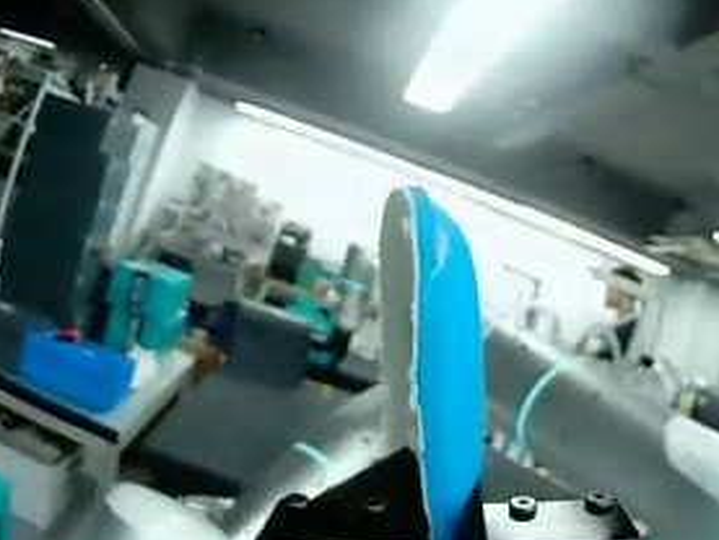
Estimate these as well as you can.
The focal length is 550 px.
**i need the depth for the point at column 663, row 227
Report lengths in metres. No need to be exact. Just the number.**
5.8

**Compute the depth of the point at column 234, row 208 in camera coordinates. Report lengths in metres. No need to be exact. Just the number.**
6.6

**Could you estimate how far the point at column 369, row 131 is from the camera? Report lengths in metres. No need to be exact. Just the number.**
6.1

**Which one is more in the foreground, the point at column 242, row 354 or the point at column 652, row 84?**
point at column 242, row 354

